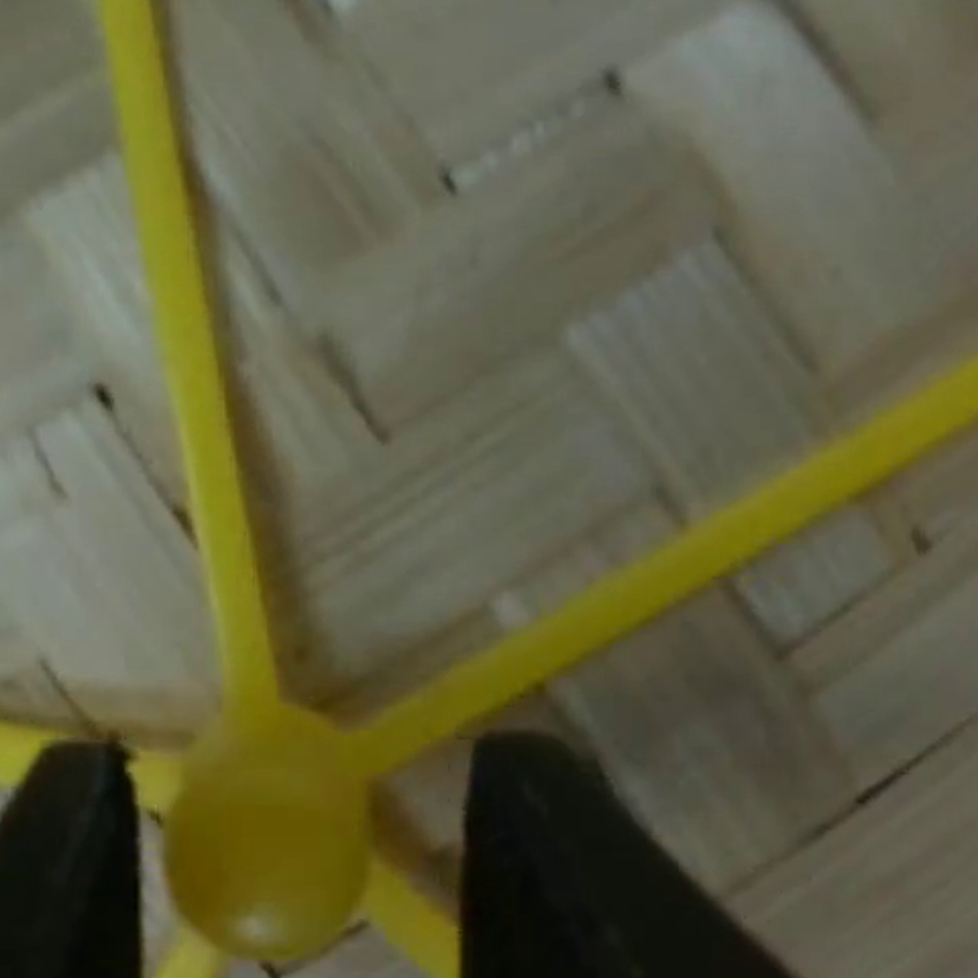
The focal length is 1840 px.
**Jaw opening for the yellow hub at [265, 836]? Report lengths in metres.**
It's about 0.014 m across.

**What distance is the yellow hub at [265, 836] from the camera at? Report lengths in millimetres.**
That's 128 mm.

